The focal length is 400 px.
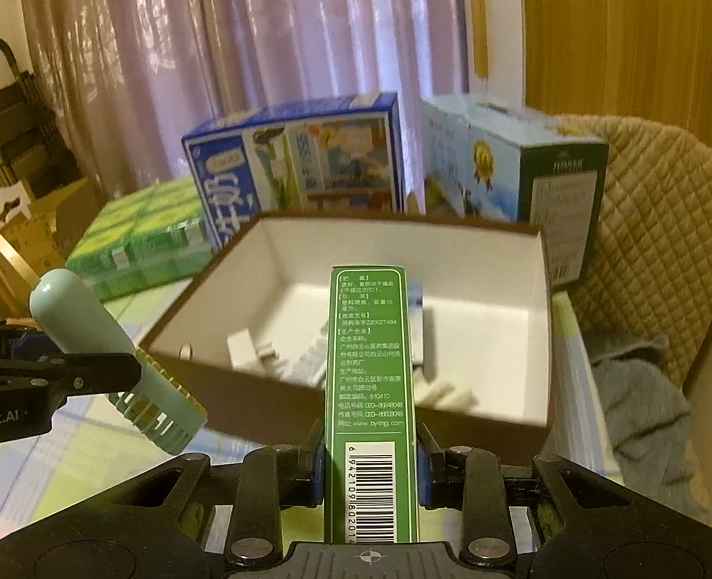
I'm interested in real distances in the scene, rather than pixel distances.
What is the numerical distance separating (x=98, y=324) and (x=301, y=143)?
1.204 ft

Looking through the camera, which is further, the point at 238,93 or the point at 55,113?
the point at 55,113

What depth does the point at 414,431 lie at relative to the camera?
0.370 ft

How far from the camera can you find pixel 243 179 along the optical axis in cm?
51.1

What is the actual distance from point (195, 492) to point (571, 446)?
1.142 ft

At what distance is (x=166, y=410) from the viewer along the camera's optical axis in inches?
7.68

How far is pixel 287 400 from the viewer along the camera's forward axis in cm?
28.1

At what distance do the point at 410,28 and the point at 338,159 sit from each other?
101.3 cm

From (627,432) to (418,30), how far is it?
1.31 meters

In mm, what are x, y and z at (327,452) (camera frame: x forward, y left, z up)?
(111, 9, -47)

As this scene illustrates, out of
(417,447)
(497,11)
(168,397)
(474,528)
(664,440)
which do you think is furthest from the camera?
(497,11)

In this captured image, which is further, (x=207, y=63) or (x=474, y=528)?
(x=207, y=63)

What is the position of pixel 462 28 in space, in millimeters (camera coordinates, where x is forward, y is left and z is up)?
(1077, -328, 852)

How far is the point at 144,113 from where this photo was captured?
55.77 inches

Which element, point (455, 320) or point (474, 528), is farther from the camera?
point (455, 320)

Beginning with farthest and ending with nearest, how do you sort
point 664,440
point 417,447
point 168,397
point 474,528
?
point 664,440 → point 168,397 → point 417,447 → point 474,528

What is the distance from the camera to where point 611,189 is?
1.680 ft

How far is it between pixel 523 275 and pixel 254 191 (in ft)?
1.16

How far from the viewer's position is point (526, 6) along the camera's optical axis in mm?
430

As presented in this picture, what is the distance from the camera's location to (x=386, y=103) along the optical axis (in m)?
0.43

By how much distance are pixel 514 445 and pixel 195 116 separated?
63.43 inches

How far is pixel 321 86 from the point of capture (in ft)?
4.33

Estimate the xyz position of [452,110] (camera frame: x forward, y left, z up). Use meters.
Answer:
(0.480, -0.122, 0.236)
